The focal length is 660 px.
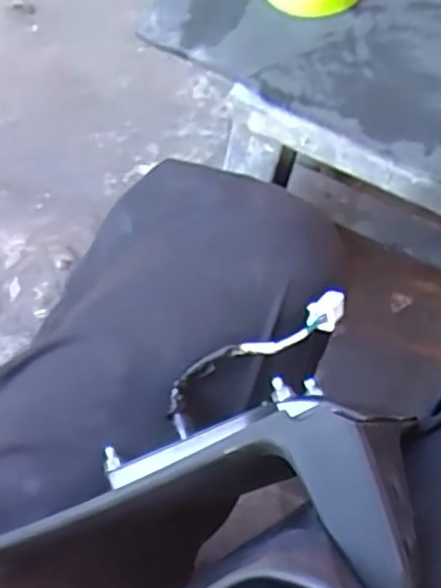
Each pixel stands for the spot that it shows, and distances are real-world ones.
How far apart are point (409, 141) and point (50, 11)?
0.72 m

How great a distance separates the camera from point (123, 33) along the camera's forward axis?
3.158ft

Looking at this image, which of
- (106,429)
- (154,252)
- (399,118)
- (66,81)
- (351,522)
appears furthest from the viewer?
(66,81)

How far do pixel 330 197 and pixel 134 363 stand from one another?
449 mm

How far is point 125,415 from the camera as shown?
36.1 cm

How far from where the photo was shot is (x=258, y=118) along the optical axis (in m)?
0.53

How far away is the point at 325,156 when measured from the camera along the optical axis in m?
0.53

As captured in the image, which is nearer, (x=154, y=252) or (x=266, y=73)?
(x=154, y=252)

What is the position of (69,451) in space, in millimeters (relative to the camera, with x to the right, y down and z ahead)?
(-82, 86, 356)

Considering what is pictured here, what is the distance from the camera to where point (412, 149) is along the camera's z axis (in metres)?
0.49

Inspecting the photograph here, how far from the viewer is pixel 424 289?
0.84m

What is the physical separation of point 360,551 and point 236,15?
0.46m

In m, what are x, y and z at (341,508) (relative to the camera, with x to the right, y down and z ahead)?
(0.052, 0.093, 0.279)

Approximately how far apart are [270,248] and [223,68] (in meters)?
0.21

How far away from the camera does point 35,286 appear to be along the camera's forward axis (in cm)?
79.8

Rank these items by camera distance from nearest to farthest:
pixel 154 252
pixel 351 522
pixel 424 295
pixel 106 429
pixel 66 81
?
pixel 351 522
pixel 106 429
pixel 154 252
pixel 424 295
pixel 66 81

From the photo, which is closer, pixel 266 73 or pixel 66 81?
pixel 266 73

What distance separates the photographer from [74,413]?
14.23 inches

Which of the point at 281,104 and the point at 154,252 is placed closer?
the point at 154,252

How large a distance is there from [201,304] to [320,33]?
28.8cm

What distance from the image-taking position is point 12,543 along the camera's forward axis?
0.991 feet

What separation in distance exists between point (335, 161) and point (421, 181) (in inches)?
2.63

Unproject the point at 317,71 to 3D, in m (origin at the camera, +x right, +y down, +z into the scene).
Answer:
(0.074, -0.169, 0.533)
